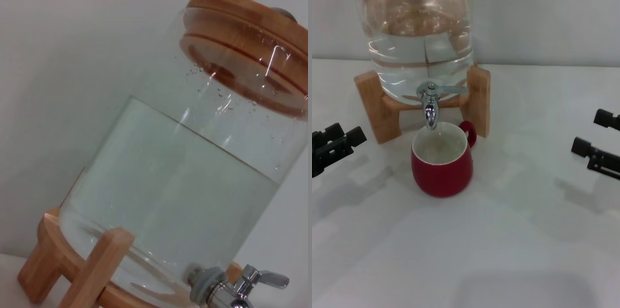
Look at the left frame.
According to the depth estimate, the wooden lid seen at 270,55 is 25.9 cm from the camera.
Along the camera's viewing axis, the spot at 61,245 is 28.0 cm out.
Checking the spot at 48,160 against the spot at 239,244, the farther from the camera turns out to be the spot at 48,160.
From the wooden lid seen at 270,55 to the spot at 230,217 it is 11.6 cm.
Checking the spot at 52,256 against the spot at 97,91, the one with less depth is the spot at 52,256.
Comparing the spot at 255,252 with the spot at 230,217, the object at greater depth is the spot at 255,252.
